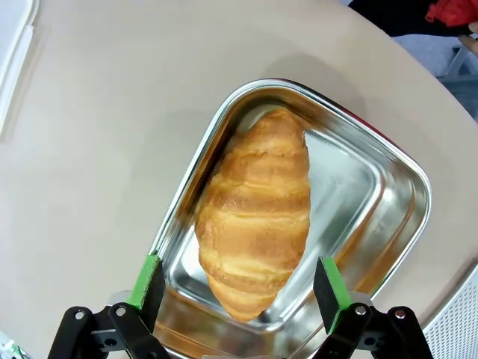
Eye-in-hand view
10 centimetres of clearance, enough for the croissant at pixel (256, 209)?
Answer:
yes
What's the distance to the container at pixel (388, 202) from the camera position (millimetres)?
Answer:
160
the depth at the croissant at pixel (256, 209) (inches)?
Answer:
5.5
